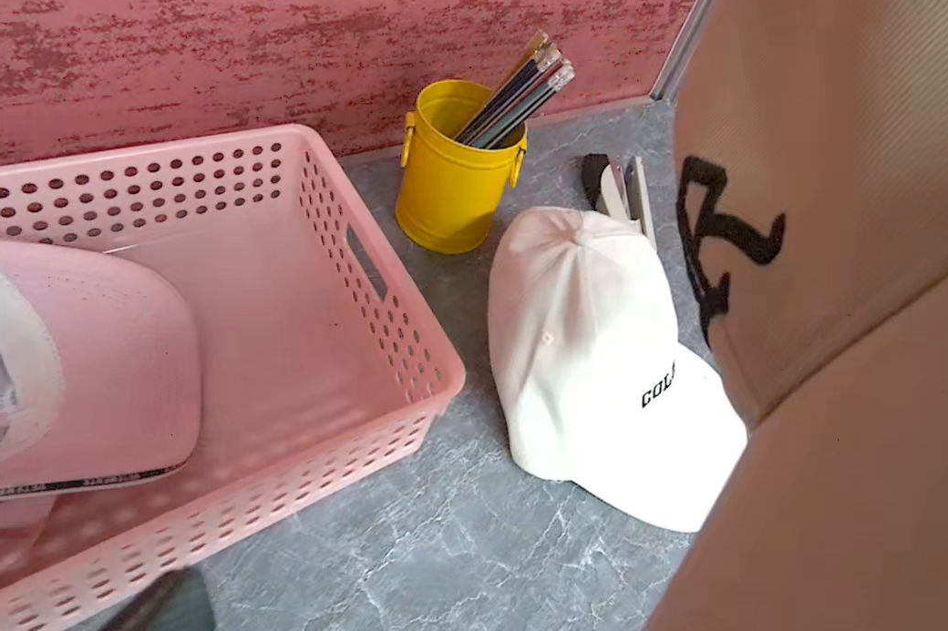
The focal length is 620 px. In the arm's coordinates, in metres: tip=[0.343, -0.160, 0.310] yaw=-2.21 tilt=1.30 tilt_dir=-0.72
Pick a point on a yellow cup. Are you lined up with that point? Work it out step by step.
Yellow cup: at (452, 185)
Spot straight below the gripper: below the picture
Offset right in the picture ≈ 0.022 m
Offset up in the picture ≈ 0.371 m
Picture right, in the arm's axes = (cos(yaw), sin(yaw)) = (cos(-2.21), sin(-2.21)) = (-0.597, -0.803)
Picture up, in the arm's axes = (-sin(yaw), cos(yaw)) = (0.803, -0.597)
Move = offset right × picture right + offset up × picture up = 0.022 × (-0.597, -0.803) + 0.371 × (0.803, -0.597) = (0.285, -0.239) m
Target = tip + move = (0.343, -0.160) + (0.285, -0.239) = (0.628, -0.399) m
Length of the move = √(0.285² + (-0.239)²) = 0.372 m
Lined up (within 0.02 m)? 0.372 ≥ 0.02, so no
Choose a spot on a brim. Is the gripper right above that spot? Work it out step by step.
Brim: at (659, 481)
Spot straight below the gripper: below the picture
Offset right in the picture ≈ 0.205 m
Offset up in the picture ≈ 0.186 m
Picture right, in the arm's axes = (cos(yaw), sin(yaw)) = (cos(-2.21), sin(-2.21)) = (-0.597, -0.803)
Picture up, in the arm's axes = (-sin(yaw), cos(yaw)) = (0.803, -0.597)
Move = offset right × picture right + offset up × picture up = 0.205 × (-0.597, -0.803) + 0.186 × (0.803, -0.597) = (0.027, -0.276) m
Target = tip + move = (0.343, -0.160) + (0.027, -0.276) = (0.370, -0.436) m
Length of the move = √(0.027² + (-0.276)²) = 0.277 m
Lined up (within 0.02 m)? 0.277 ≥ 0.02, so no
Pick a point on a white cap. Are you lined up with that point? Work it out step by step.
White cap: at (623, 420)
Spot straight below the gripper: below the picture
Offset right in the picture ≈ 0.162 m
Offset up in the picture ≈ 0.206 m
Picture right, in the arm's axes = (cos(yaw), sin(yaw)) = (cos(-2.21), sin(-2.21)) = (-0.597, -0.803)
Picture up, in the arm's axes = (-sin(yaw), cos(yaw)) = (0.803, -0.597)
Move = offset right × picture right + offset up × picture up = 0.162 × (-0.597, -0.803) + 0.206 × (0.803, -0.597) = (0.069, -0.253) m
Target = tip + move = (0.343, -0.160) + (0.069, -0.253) = (0.412, -0.413) m
Length of the move = √(0.069² + (-0.253)²) = 0.262 m
Lined up (within 0.02 m)? 0.262 ≥ 0.02, so no
